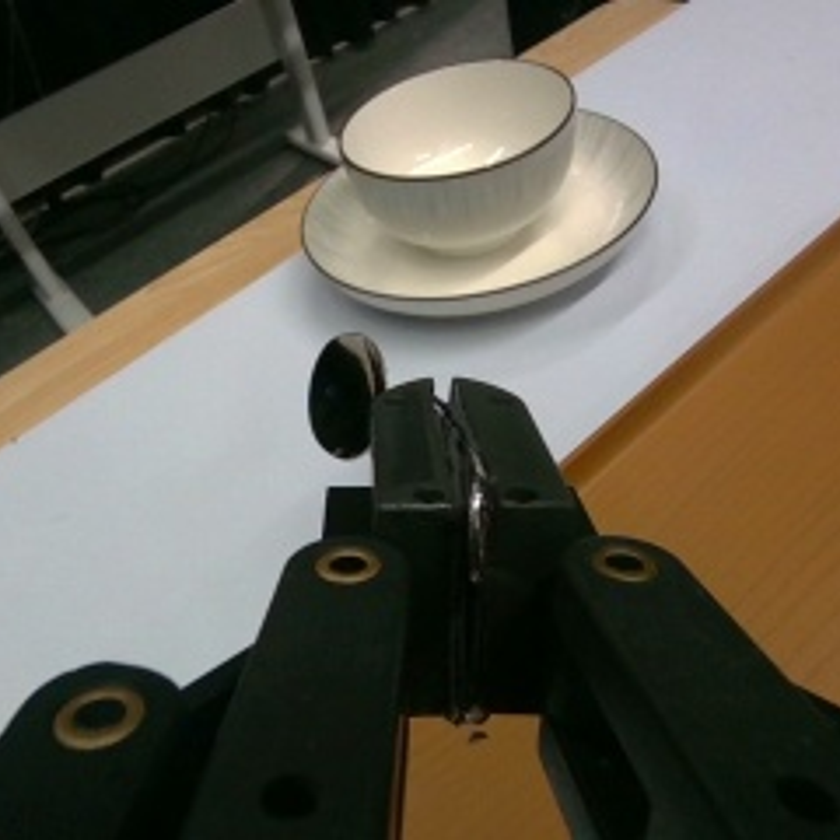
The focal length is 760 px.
Q1. Toward the matching white saucer @ [449, 274], how far does the bowl @ [456, 145] need to go in each camera direction: left/right, up/down, forward/back? [mm]
A1. 6 to the left / 75 down / 24 back

Q2. Is the bowl @ [456, 145] narrow enough to fit between fingers with a 190 millimetres opening? True or false?
A2. True.

